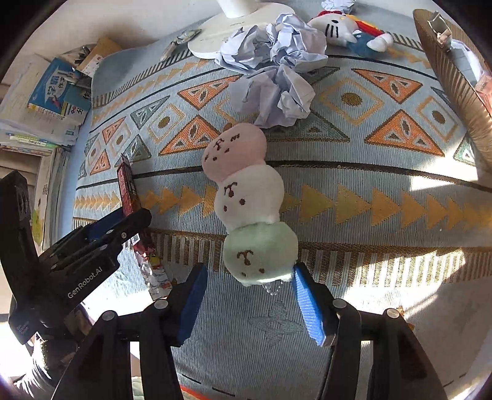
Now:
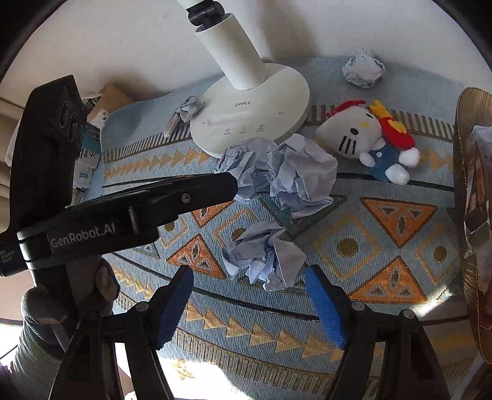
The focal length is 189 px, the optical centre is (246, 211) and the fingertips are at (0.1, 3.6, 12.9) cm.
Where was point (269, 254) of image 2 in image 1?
[280, 81]
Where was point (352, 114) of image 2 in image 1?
[332, 16]
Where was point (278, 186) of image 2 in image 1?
[278, 48]
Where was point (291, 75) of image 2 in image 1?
[279, 6]
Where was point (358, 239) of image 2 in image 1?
[360, 94]
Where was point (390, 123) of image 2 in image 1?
[363, 22]
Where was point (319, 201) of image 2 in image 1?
[317, 56]
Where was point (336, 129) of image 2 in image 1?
[320, 22]
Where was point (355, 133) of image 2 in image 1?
[336, 22]
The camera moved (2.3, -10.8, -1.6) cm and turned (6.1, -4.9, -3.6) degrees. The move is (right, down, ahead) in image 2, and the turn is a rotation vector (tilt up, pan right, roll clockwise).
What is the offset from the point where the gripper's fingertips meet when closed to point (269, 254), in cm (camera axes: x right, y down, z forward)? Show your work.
In image 1: (280, 81)
Lens distortion: too large to triangulate
Estimated depth ≈ 14.1 cm
Right of the camera = (x - centre x) · depth / focal length = (269 - 246) · 14.1 / 189 = 1.7 cm
Down from the camera = (y - centre y) · depth / focal length = (254 - 211) · 14.1 / 189 = 3.2 cm
From the fingertips = (right, down, depth) - fingertips = (1.7, 3.2, 14.1) - (0.1, 3.6, 12.9) = (1.6, -0.4, 1.2) cm
Is that point where the fingertips would close? maybe
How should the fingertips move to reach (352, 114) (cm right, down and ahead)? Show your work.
In image 1: (332, 16)
Lens distortion: too large to triangulate
Estimated depth ≈ 14.0 cm
Right of the camera ≈ 10.0 cm
Down from the camera ≈ -9.1 cm
From the fingertips = (right, down, depth) - fingertips = (10.0, -9.1, 14.0) - (0.1, 3.6, 12.9) = (9.9, -12.7, 1.1) cm
Is that point where the fingertips would close? no
